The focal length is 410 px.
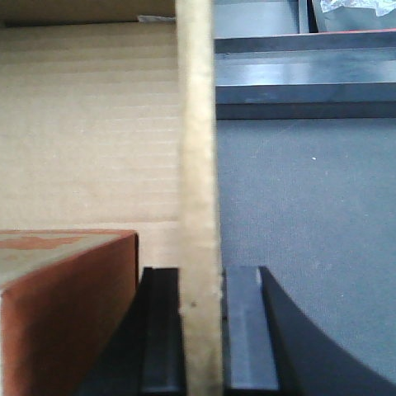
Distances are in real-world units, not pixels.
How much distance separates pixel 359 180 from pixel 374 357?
0.833 feet

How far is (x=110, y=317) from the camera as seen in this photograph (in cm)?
19.1

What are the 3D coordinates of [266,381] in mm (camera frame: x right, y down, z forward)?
(12, 32, 72)

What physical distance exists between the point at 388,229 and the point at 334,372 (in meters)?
0.556

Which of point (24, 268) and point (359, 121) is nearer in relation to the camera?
point (24, 268)

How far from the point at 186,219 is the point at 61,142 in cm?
21.4

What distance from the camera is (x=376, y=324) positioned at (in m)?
0.501

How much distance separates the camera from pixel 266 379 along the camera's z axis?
7.3 centimetres

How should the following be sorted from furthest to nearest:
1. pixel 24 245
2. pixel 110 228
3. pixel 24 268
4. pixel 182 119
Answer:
1. pixel 110 228
2. pixel 24 245
3. pixel 24 268
4. pixel 182 119

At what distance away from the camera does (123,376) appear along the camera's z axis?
0.071 metres

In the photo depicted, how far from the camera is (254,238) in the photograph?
57.8cm

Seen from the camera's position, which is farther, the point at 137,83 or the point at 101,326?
the point at 137,83

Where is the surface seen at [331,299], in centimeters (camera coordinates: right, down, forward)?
(17.0, 12.9, 52.6)

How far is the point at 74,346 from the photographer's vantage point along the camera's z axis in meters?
0.154

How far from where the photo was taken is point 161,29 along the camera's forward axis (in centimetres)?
26.5

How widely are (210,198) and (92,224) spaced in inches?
7.87

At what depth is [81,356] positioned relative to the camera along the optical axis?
15.9cm

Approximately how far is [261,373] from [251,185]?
0.544 m

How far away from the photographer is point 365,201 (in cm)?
59.6

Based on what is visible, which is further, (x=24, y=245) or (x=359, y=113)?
(x=359, y=113)

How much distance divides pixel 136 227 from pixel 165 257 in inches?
1.05

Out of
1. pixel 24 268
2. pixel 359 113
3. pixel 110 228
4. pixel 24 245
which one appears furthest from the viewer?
pixel 359 113

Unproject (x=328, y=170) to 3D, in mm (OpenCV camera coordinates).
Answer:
(203, -43, 631)
